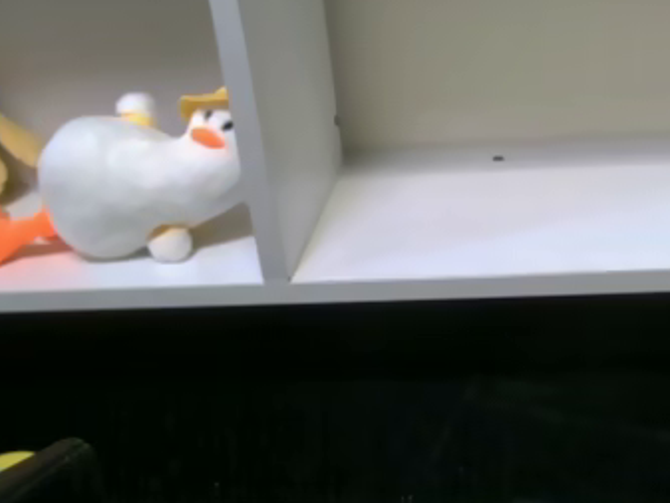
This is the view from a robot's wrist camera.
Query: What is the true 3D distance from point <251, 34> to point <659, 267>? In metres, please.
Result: That's roughly 0.213m.
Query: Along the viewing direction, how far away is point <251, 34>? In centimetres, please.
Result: Close to 28.2cm.
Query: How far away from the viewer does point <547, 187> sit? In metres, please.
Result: 0.390m or so.
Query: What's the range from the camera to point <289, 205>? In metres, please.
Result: About 0.329m from the camera.
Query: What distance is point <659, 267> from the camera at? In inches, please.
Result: 11.5in from the camera.
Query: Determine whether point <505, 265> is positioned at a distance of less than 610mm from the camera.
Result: Yes
